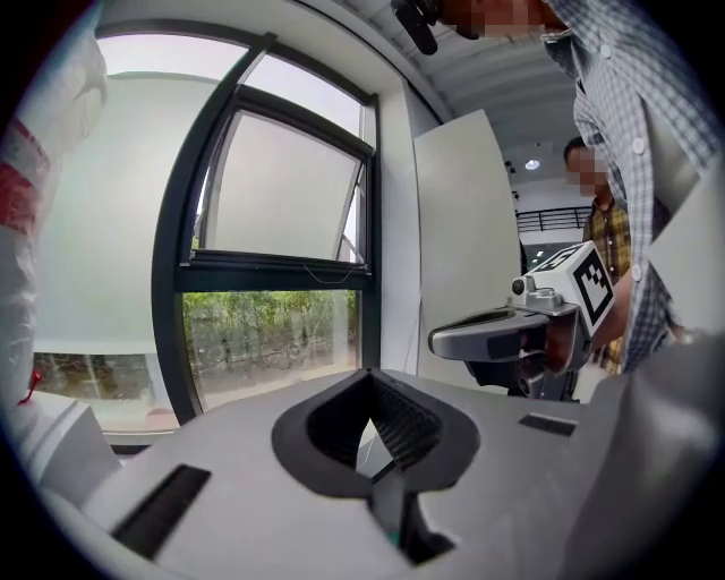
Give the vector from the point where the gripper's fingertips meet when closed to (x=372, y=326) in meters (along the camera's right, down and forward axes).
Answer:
(0.036, 0.161, 0.849)

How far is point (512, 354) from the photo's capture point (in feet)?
0.365

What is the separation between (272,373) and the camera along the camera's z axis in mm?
696

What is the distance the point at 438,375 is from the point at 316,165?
1.231 meters

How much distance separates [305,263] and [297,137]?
713mm

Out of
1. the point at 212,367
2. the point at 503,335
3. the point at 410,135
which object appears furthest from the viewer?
the point at 410,135

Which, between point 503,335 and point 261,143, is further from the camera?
point 261,143

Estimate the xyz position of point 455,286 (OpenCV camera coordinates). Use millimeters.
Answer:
(372, -14, 648)

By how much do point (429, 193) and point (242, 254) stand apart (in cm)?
82.4

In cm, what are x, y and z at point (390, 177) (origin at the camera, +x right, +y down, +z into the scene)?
(15.0, -65.2, 88.4)

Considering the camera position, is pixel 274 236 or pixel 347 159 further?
pixel 347 159

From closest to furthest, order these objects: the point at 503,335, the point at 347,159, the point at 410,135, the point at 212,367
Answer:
1. the point at 503,335
2. the point at 212,367
3. the point at 410,135
4. the point at 347,159

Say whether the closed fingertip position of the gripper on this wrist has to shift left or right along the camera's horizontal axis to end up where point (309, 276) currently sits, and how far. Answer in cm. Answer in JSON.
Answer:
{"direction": "left", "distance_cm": 24.0}

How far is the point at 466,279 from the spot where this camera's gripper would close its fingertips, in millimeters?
649

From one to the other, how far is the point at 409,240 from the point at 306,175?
2.086 feet

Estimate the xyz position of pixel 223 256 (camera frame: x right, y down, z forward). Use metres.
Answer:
(-0.468, -0.109, 0.471)

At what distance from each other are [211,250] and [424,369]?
98.7 centimetres

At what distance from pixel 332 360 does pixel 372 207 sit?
905 millimetres

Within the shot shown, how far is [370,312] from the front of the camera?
962mm

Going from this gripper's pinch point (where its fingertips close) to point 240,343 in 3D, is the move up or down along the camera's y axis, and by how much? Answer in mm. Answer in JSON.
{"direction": "down", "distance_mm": 174}

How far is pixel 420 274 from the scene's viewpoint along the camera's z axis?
0.770m

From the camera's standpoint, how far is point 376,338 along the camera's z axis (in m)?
0.949

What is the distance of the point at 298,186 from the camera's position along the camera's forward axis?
0.754m

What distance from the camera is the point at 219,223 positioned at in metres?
0.544

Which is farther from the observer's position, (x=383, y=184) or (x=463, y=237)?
(x=383, y=184)

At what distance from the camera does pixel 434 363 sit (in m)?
0.712

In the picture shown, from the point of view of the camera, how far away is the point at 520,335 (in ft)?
0.357
